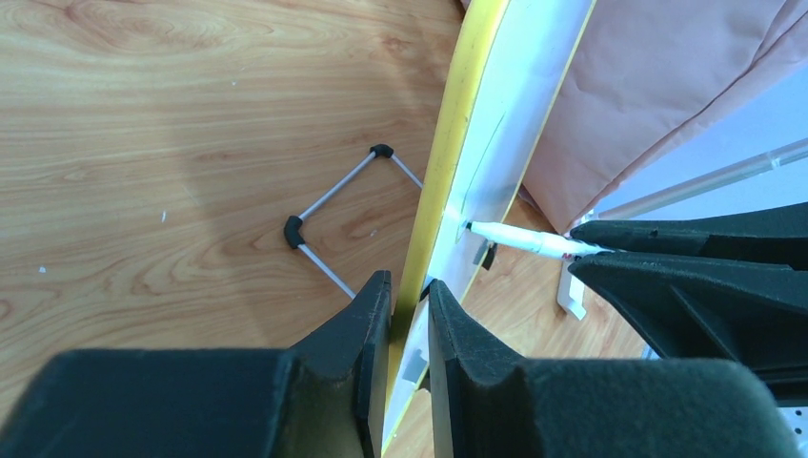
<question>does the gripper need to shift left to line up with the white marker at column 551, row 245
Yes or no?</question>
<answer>no</answer>
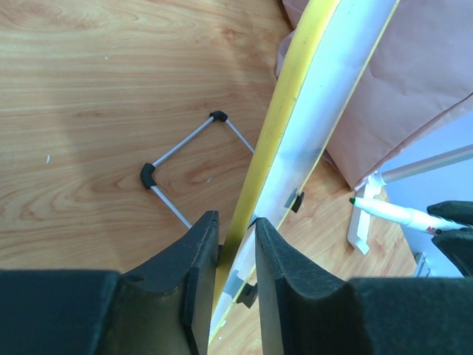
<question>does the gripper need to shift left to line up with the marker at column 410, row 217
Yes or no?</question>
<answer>no</answer>
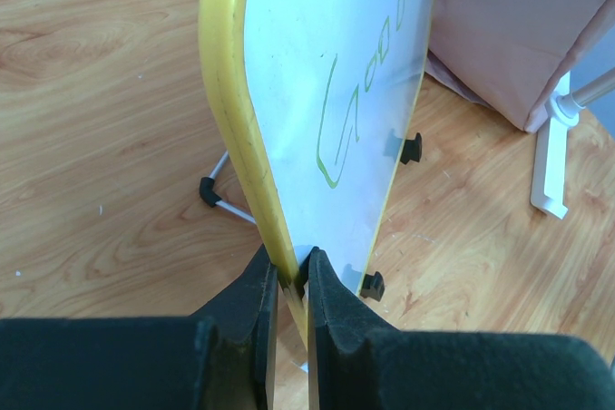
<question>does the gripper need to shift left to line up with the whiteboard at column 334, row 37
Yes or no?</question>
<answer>no</answer>
